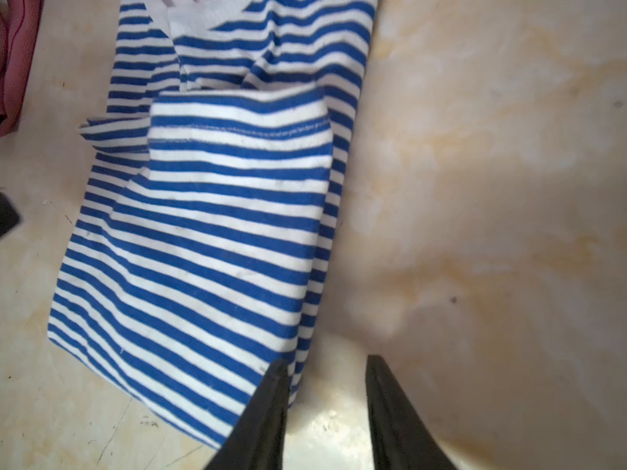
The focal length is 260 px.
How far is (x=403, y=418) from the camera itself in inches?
2.73

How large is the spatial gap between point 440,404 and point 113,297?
6.66 inches

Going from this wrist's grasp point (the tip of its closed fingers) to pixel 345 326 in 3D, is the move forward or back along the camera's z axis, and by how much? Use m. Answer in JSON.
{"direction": "forward", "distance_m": 0.023}

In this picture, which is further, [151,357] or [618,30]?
[151,357]

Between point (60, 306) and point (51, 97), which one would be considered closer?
point (60, 306)

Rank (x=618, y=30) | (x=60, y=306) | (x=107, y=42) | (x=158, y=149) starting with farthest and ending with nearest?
(x=107, y=42)
(x=60, y=306)
(x=158, y=149)
(x=618, y=30)

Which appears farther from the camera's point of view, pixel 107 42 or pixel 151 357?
pixel 107 42

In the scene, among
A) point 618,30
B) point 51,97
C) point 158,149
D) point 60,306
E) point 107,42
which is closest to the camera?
point 618,30

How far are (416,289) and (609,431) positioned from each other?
0.222 feet

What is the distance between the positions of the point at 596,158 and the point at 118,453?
28.4cm

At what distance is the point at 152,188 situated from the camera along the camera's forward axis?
14.0 cm

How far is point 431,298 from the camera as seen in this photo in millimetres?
104

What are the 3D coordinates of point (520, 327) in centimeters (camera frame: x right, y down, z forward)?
(7.3, 3.1, 9.1)

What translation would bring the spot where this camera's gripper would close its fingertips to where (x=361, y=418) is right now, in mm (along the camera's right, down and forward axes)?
(17, 23, 16)

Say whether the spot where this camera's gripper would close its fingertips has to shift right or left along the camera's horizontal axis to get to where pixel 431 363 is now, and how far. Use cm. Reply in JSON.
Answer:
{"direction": "right", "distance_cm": 4.3}

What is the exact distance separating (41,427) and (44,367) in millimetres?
41

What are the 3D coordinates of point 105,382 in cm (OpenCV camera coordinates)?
(-14.3, 9.5, 18.7)

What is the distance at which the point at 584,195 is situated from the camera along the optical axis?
0.09 meters

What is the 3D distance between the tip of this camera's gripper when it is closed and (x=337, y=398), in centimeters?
2.9

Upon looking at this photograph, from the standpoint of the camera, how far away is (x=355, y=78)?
119 mm

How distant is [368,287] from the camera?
115mm

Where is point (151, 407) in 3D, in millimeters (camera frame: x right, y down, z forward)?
(-78, 78, 130)

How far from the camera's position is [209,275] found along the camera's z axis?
12.2cm

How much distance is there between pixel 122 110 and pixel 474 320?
0.831 feet

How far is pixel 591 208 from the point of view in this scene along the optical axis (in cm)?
8.6

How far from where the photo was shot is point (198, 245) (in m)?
0.13

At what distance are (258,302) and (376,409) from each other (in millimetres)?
57
